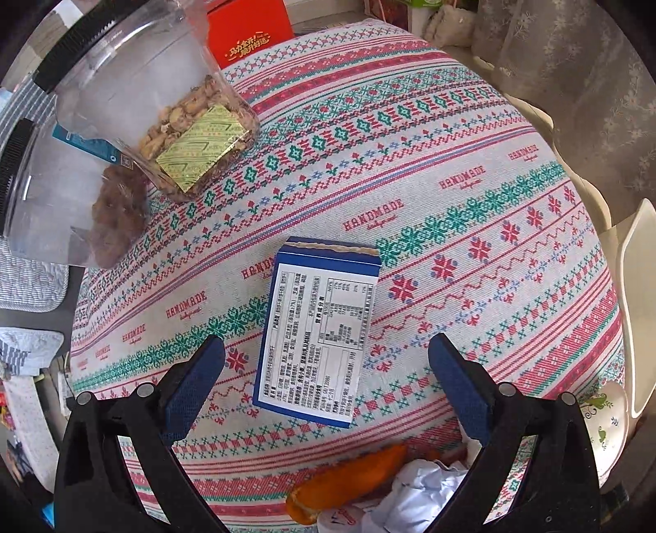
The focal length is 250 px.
> Find the distance between pixel (187, 94) and the camera. Reply in plain English.
The depth is 10.5 cm.
> Find the distance between pixel (173, 177) and the camera. Reply in plain English.
The depth is 15.2 cm.
> Find the distance between pixel (135, 129) and the camera. Reply in plain English.
The depth is 9.5 cm.
> Find the distance between pixel (117, 238) and the camera. Reply in plain English.
The depth is 16.0 cm.
> Find the distance between pixel (311, 237) and the camera. Reply in plain English.
The depth is 15.5 cm.
> Find the distance between pixel (284, 231) and the camera. Reply in plain English.
The depth is 15.8 cm.
> What's the depth of pixel (320, 466) in this frame? Reply in plain English.
Estimated at 12.8 cm.
> Measure pixel (311, 237) to pixel (135, 129), straight line. Reply in plain English.
Straight line: 12.9 cm.
